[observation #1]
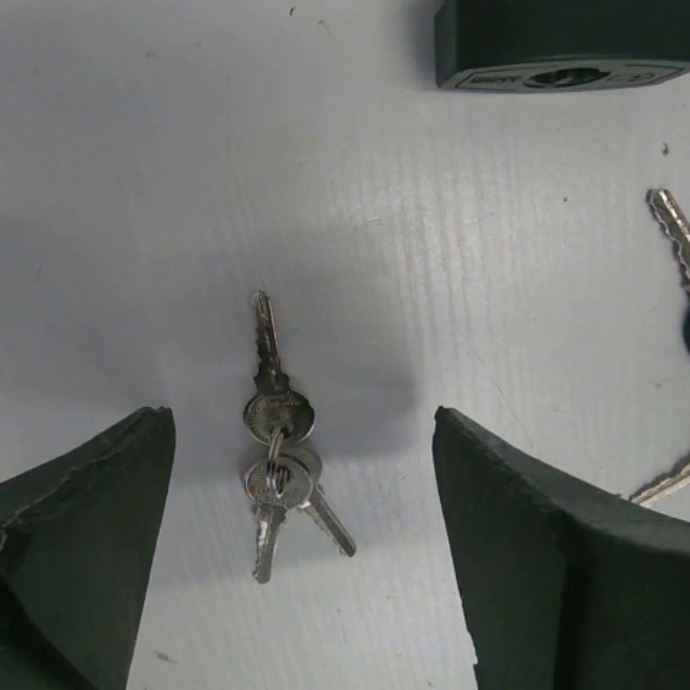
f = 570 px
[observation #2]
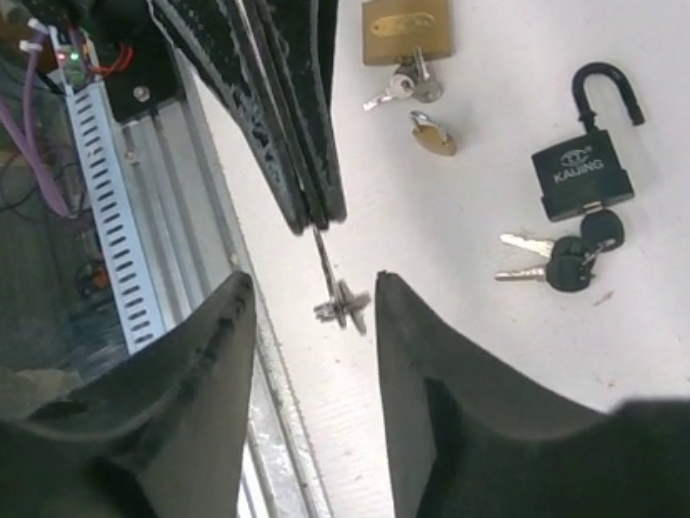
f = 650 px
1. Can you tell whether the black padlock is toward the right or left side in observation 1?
right
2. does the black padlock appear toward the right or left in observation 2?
right
